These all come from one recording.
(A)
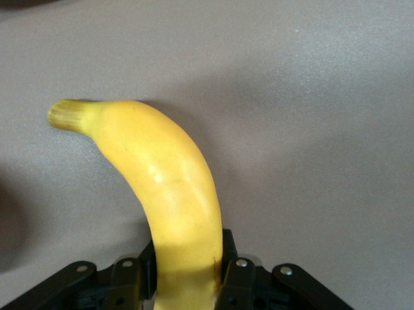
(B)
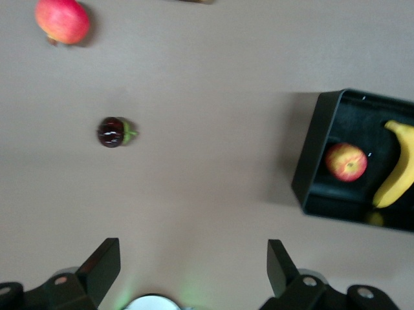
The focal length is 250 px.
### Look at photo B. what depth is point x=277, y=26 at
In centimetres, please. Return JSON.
{"result_cm": 47.5}

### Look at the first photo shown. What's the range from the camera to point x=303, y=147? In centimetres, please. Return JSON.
{"result_cm": 15.6}

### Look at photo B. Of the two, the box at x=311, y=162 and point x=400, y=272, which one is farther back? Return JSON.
{"result": "point x=400, y=272"}

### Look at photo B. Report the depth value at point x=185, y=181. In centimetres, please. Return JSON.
{"result_cm": 57.1}

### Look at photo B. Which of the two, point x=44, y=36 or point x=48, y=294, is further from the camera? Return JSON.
{"result": "point x=44, y=36"}

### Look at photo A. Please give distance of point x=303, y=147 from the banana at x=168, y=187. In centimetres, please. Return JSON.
{"result_cm": 8.9}

